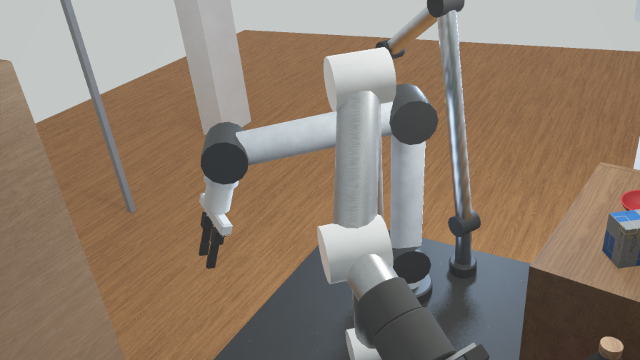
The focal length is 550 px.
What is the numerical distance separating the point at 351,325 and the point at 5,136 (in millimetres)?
856

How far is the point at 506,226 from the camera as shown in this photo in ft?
9.150

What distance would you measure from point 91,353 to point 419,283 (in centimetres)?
85.1

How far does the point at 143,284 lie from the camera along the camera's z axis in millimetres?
2671

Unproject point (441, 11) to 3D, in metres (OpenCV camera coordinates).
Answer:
(0.254, -0.352, 1.149)

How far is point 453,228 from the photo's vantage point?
1.363 m

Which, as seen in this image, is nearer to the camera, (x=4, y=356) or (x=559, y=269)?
(x=559, y=269)

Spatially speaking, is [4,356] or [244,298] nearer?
[4,356]

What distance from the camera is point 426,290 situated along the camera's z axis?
4.395 feet

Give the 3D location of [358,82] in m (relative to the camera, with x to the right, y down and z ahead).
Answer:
(0.054, -0.134, 0.759)

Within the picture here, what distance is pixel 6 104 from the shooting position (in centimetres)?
110.9

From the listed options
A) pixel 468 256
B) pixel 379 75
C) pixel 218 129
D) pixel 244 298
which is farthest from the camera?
pixel 244 298

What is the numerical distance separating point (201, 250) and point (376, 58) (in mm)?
721

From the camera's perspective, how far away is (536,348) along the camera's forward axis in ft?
3.312

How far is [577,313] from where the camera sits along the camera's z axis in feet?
3.018

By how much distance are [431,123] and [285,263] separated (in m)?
1.716

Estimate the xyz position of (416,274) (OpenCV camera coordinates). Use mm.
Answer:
(227, 224, 1305)

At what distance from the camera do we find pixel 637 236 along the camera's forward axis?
0.881m

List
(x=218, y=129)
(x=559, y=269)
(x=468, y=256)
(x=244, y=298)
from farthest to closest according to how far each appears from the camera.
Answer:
(x=244, y=298) > (x=468, y=256) > (x=218, y=129) > (x=559, y=269)

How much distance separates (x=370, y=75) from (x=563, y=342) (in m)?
0.594

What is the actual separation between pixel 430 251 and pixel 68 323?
0.944 metres

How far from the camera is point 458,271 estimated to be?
1403 millimetres
